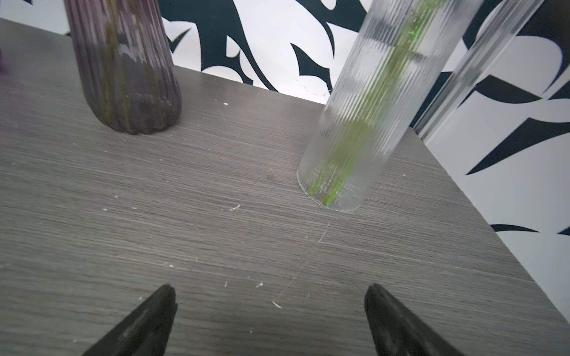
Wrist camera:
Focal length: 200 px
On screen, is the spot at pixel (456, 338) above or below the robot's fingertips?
Below

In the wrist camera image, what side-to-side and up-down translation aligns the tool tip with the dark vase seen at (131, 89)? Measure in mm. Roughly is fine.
Left by 154 mm, up by 73 mm

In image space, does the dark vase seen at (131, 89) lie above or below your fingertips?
Above

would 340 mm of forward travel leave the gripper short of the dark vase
No

